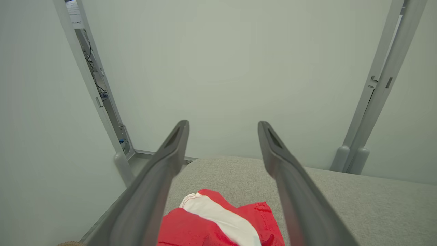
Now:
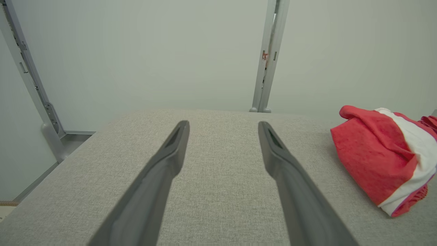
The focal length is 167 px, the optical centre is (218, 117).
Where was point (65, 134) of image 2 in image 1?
[134, 152]
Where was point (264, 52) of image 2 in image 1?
[373, 77]
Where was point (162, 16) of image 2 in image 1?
[238, 38]
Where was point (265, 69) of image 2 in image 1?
[370, 100]
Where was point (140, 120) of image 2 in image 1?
[217, 187]
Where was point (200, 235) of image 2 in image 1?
out of view
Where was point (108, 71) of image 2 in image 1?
[176, 97]
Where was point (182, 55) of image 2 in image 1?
[257, 82]
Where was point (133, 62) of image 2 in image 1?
[201, 89]
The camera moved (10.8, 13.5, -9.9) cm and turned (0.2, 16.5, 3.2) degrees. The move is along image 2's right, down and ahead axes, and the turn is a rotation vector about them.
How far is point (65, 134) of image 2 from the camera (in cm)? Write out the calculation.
Same point in image 1: (134, 152)
Lens distortion: too large to triangulate
Depth by eye ≈ 82.7 cm
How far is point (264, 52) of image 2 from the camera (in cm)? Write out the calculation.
Same point in image 1: (373, 77)
Lens distortion: too large to triangulate
Depth by eye ≈ 69.0 cm
